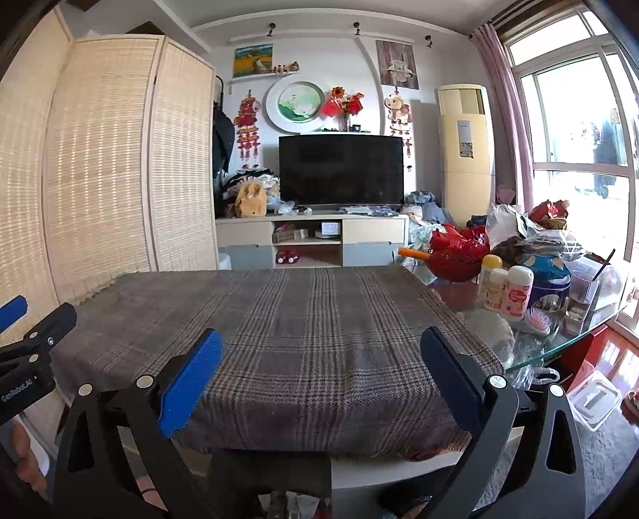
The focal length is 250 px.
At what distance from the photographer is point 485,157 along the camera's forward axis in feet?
4.868

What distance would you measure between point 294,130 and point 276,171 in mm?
417

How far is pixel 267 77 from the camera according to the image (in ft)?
6.054

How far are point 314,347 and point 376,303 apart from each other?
197 millimetres

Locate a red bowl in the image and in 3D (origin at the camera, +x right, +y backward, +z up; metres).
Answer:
(455,257), at (0.343, -0.551, 0.014)

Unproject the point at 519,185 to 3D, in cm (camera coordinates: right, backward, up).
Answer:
(151.8, -132.8, 58.6)

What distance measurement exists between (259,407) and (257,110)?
7.849ft

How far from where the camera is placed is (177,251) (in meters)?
1.000

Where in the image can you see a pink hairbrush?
(539, 321)

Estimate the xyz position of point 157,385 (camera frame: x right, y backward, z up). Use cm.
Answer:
(-5.6, -6.4, -4.3)

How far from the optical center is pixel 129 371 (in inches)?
10.35

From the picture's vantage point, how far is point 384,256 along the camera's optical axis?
1.745m

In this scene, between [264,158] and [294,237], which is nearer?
[294,237]

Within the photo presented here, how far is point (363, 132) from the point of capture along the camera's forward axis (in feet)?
6.511

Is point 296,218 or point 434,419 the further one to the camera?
point 296,218

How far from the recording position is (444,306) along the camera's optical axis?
46.2cm

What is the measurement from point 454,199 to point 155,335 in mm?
2096

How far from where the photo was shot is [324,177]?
1.989m

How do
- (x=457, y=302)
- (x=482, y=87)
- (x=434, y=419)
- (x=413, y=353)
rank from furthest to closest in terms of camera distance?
(x=482, y=87)
(x=457, y=302)
(x=413, y=353)
(x=434, y=419)
